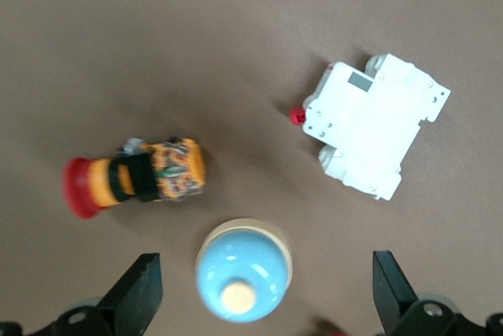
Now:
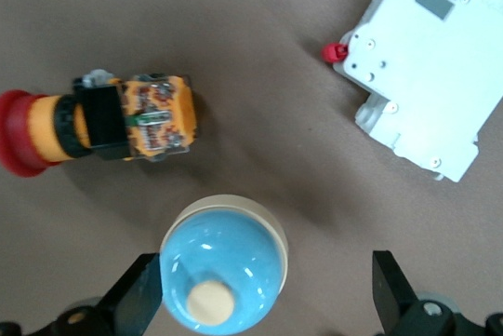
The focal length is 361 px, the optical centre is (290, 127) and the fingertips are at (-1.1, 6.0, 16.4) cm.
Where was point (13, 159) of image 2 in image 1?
[78, 206]
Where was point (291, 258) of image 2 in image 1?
[294, 261]
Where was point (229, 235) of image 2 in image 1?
[247, 248]
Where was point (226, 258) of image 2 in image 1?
[247, 265]
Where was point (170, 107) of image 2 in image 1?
[186, 162]
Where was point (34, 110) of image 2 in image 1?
[91, 171]
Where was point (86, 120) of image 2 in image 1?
[130, 176]
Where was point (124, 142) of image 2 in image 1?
[155, 189]
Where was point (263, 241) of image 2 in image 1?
[272, 250]
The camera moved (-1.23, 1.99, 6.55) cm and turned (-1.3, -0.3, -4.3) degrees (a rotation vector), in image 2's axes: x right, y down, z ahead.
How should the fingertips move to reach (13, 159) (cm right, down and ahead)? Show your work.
In image 1: (78, 206)
Lens distortion: small
Corrected for the turn = (78, 206) rotated by (1.3, 0.3, 4.3) degrees = (76, 181)
Disparity in x = 76 - 13 = 63 px
Pixels from centre = 76 - 290 = -214 px
Depth = (focal length * move right - pixels from centre * move ahead) / disparity = (361 * (-1.23) - (-214) * 6.55) / 63 = (-444.03 - (-1401.7)) / 63 = 957.67 / 63 = 15.2 cm
Right of the camera = (x - centre x) * depth / focal length = (13 - 290) * 15.2 / 361 = -11.7 cm
Down from the camera = (y - centre y) * depth / focal length = (159 - 127) * 15.2 / 361 = 1.3 cm
Offset = (right, down, depth) - fingertips = (-11.7, 1.3, 15.2) - (-1.1, 6.0, 16.4) = (-10.6, -4.7, -1.2) cm
Would closing now pinch that exact spot? no
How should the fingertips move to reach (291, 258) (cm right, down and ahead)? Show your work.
In image 1: (294, 261)
Lens distortion: small
Corrected for the turn = (294, 261) rotated by (1.3, 0.3, 4.3) degrees = (286, 252)
Disparity in y = 252 - 258 = -6 px, too small to triangulate
Depth by eye ≈ 18.9 cm
Right of the camera = (x - centre x) * depth / focal length = (291 - 290) * 18.9 / 361 = 0.1 cm
Down from the camera = (y - centre y) * depth / focal length = (258 - 127) * 18.9 / 361 = 6.9 cm
Offset = (right, down, depth) - fingertips = (0.1, 6.9, 18.9) - (-1.1, 6.0, 16.4) = (1.2, 0.9, 2.5) cm
Would closing now pinch that exact spot? no
